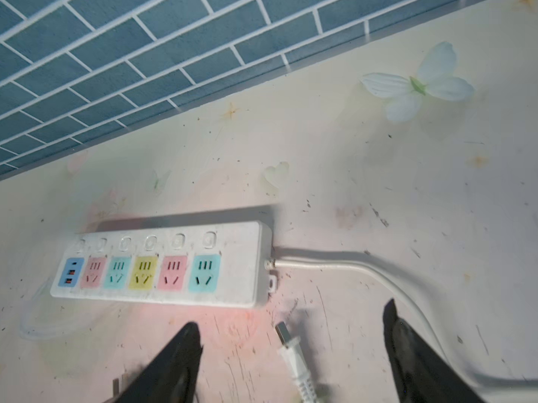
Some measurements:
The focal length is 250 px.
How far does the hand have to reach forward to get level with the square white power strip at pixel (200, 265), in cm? 14.1 cm
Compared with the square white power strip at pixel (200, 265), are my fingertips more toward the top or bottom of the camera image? Bottom
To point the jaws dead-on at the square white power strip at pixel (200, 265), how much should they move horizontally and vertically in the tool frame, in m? Left 0.095 m, then down 0.103 m
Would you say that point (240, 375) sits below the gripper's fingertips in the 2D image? Yes
